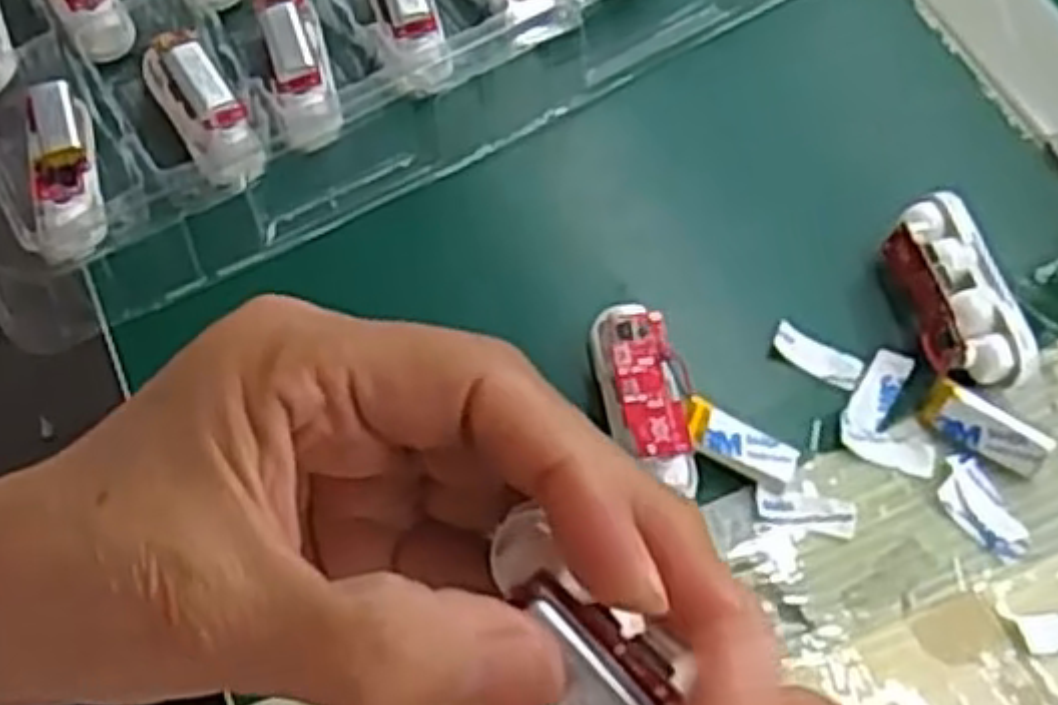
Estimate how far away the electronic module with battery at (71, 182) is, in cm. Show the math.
Endpoints: (55, 79), (74, 264)
True size ≈ 5.9 cm
Apparent size = √((74 − 55)² + (264 − 79)²) = 186 px
Focal length ≈ 1270 px
Distance = focal length × true size / apparent size = 1270 × 5.9 / 186 = 40.3 cm
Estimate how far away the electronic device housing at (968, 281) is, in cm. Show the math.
Endpoints: (915, 201), (1015, 389)
True size ≈ 6.2 cm
Apparent size = √((1015 − 915)² + (389 − 201)²) = 213 px
Distance = focal length × true size / apparent size = 1270 × 6.2 / 213 = 37.0 cm
